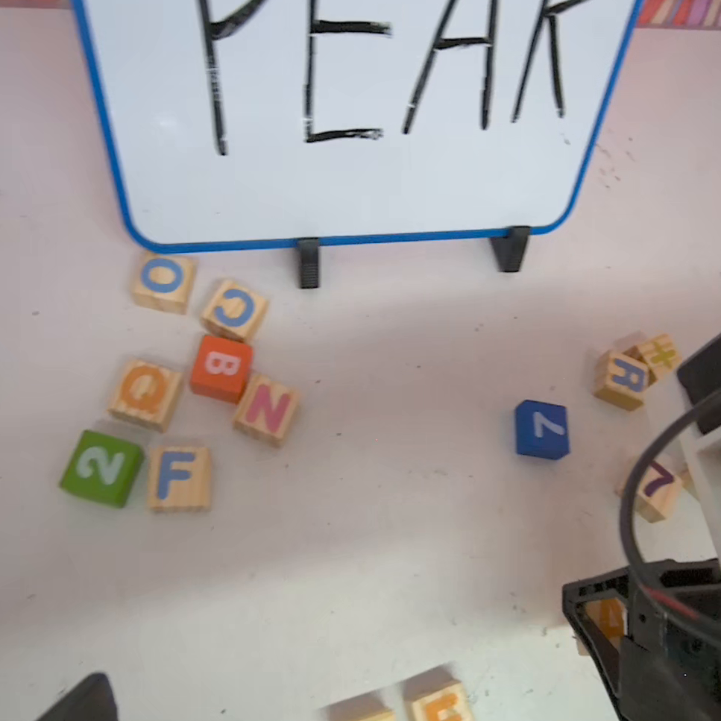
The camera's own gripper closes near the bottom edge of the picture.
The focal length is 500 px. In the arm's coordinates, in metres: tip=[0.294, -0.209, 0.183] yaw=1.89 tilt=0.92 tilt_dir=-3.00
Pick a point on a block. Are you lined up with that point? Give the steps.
Block: pixel (108, 459)
Spot straight below the gripper: (278, 680)
Error right in the picture ≈ -0.094 m
Error up in the picture ≈ 0.096 m
Picture right, in the arm's axes = (cos(yaw), sin(yaw)) = (cos(1.89), sin(1.89)) = (-0.314, 0.949)
Picture up, in the arm's axes = (-sin(yaw), cos(yaw)) = (-0.949, -0.314)
Move = error right × picture right + error up × picture up = -0.094 × (-0.314, 0.949) + 0.096 × (-0.949, -0.314) = (-0.062, -0.119) m
Goal = tip + move = (0.294, -0.209) + (-0.062, -0.119) = (0.232, -0.328) m
Distance to move = √((-0.062)² + (-0.119)²) = 0.134 m
Lined up (within 0.02 m)? 0.134 ≥ 0.02, so no
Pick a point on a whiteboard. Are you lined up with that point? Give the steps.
Whiteboard: pixel (276, 127)
Spot straight below the gripper: (278, 680)
Error right in the picture ≈ -0.024 m
Error up in the picture ≈ 0.259 m
Picture right, in the arm's axes = (cos(yaw), sin(yaw)) = (cos(1.89), sin(1.89)) = (-0.314, 0.949)
Picture up, in the arm's axes = (-sin(yaw), cos(yaw)) = (-0.949, -0.314)
Move = error right × picture right + error up × picture up = -0.024 × (-0.314, 0.949) + 0.259 × (-0.949, -0.314) = (-0.238, -0.104) m
Goal = tip + move = (0.294, -0.209) + (-0.238, -0.104) = (0.056, -0.313) m
Distance to move = √((-0.238)² + (-0.104)²) = 0.260 m
Lined up (within 0.02 m)? 0.260 ≥ 0.02, so no
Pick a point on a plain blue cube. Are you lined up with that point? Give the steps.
Plain blue cube: pixel (540, 419)
Spot straight below the gripper: (278, 680)
Error right in the picture ≈ 0.153 m
Error up in the picture ≈ 0.137 m
Picture right, in the arm's axes = (cos(yaw), sin(yaw)) = (cos(1.89), sin(1.89)) = (-0.314, 0.949)
Picture up, in the arm's axes = (-sin(yaw), cos(yaw)) = (-0.949, -0.314)
Move = error right × picture right + error up × picture up = 0.153 × (-0.314, 0.949) + 0.137 × (-0.949, -0.314) = (-0.178, 0.102) m
Goal = tip + move = (0.294, -0.209) + (-0.178, 0.102) = (0.116, -0.107) m
Distance to move = √((-0.178)² + 0.102²) = 0.205 m
Lined up (within 0.02 m)? 0.205 ≥ 0.02, so no
